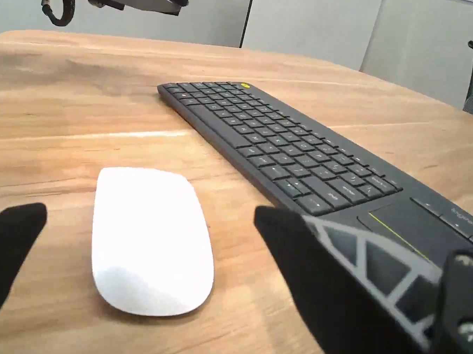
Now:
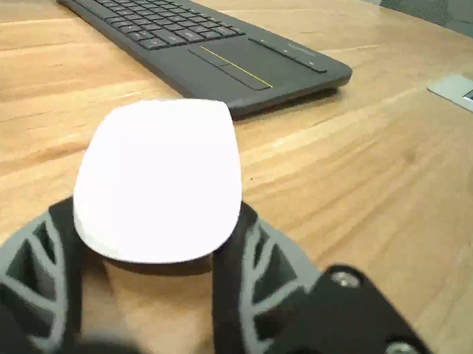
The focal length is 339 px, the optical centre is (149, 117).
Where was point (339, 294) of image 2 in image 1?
on the gripper
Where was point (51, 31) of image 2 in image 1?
[174, 156]
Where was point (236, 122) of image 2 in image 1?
hidden
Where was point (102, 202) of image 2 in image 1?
out of view
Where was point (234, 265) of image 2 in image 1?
on the gripper
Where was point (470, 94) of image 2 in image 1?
out of view
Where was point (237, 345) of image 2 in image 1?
on the gripper
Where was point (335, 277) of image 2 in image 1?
on the gripper
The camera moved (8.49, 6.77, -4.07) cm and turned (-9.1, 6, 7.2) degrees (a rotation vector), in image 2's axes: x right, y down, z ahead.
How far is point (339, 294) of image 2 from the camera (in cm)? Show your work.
Match in image 1: it moves with the camera, so can't triangulate
Estimated depth ~ 6.7 cm
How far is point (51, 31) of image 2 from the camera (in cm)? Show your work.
Match in image 1: (174, 156)
Lens distortion: small
Corrected for the turn = (174, 156) rotated by (9.1, -6, -7.2) degrees = (140, 101)
Parallax in x = 140 - 51 = 89 px
Pixels from centre = 140 - 149 = -9 px
Depth = (focal length * move right - pixels from centre * move ahead) / parallax = (339 * 8.49 - (-9) * (-4.07)) / 89 = (2878.11 - 36.63) / 89 = 2841.48 / 89 = 31.9 cm
